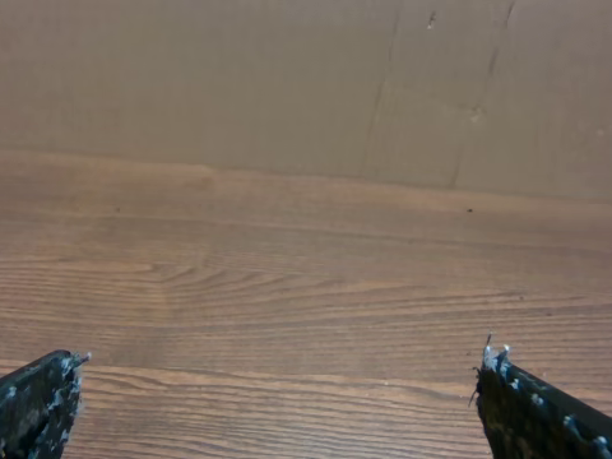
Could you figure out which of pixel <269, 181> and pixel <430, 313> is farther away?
pixel <269, 181>
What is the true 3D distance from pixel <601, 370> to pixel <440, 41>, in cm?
Best guess: 42.1 cm.
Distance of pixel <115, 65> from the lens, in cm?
Looks like 53.3 cm.
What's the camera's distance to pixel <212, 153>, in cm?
60.3 cm from the camera.
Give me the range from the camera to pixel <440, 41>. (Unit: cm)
Pixel <440, 41> sits about 55.3 cm away.
